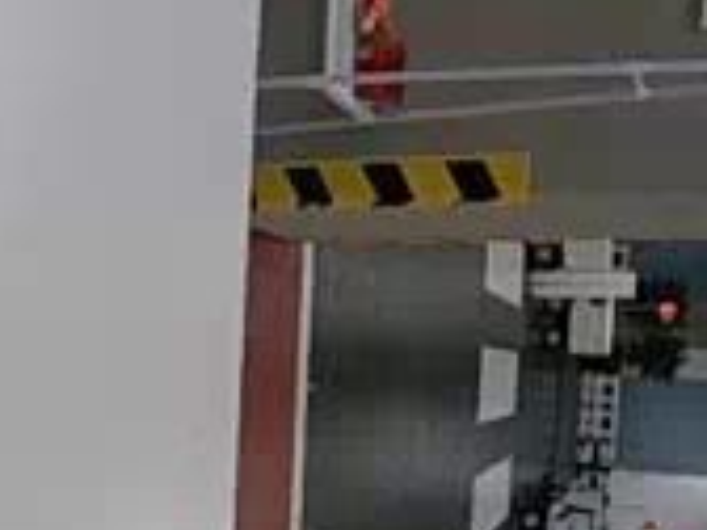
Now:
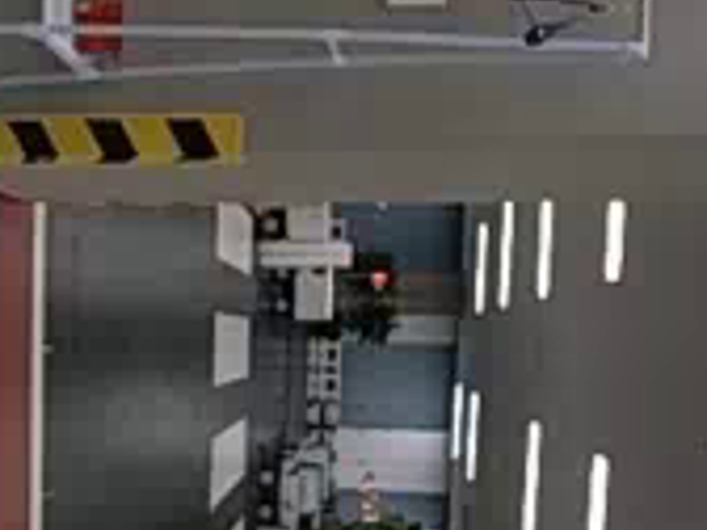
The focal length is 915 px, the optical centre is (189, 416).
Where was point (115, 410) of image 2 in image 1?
[375, 447]
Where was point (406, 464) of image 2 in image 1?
[693, 514]
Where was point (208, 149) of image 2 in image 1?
[490, 190]
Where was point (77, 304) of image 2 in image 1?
[341, 339]
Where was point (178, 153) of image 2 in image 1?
[458, 195]
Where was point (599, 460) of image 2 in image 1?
out of view
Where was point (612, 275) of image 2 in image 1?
out of view
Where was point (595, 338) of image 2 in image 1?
out of view
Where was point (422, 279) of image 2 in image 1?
out of view
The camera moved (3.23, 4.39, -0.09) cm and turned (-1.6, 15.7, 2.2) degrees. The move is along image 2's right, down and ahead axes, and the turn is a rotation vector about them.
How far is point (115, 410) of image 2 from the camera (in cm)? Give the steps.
In image 1: (375, 447)
Lens distortion: small
Without the rotation = (375, 447) rotated by (1.6, -15.7, -2.2) degrees = (122, 419)
Shift in y = 419 − 410 = 9 px, too small to triangulate
Depth ≈ 419.4 cm
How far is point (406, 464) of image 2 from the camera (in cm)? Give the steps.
In image 1: (693, 514)
Lens distortion: small
Without the rotation = (693, 514) rotated by (1.6, -15.7, -2.2) degrees = (404, 467)
Shift in y = 467 − 464 = 3 px, too small to triangulate
Depth ≈ 1111.8 cm
